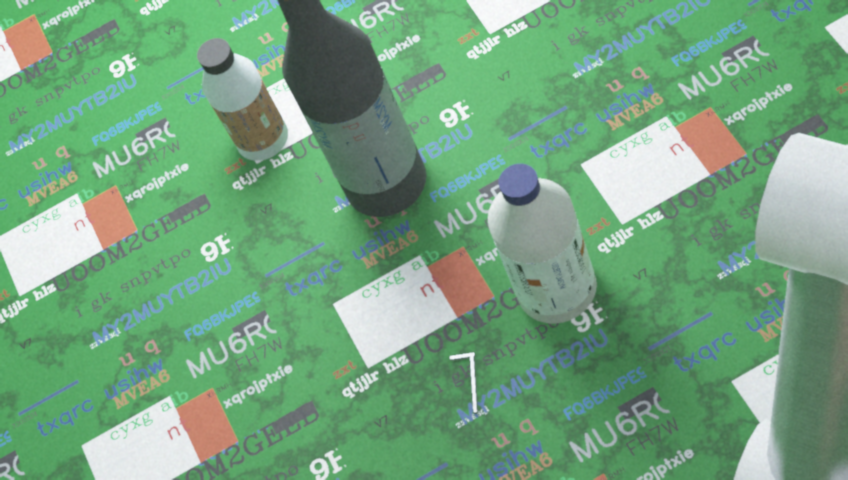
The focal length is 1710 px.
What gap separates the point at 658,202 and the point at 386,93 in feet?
0.825

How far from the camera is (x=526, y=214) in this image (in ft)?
4.280

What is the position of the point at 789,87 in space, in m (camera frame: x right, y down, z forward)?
(0.316, -0.132, 1.481)

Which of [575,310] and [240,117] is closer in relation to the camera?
[575,310]

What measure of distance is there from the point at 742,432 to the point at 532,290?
0.199 metres

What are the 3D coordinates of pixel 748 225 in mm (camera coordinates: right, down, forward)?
(270, -12, 1424)

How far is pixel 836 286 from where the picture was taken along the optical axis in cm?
98.9

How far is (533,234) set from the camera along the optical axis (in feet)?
4.305

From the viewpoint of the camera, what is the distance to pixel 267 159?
157.6 cm

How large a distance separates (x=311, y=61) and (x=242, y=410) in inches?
12.28

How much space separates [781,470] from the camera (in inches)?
43.35

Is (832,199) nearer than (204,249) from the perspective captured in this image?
Yes

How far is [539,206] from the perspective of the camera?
51.37 inches

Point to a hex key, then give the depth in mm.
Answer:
[472, 377], 1410 mm

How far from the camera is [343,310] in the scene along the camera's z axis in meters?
1.475

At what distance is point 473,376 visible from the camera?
141.0 centimetres

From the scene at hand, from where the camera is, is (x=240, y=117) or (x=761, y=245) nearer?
(x=761, y=245)

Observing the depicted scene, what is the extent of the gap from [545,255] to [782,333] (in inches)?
12.02
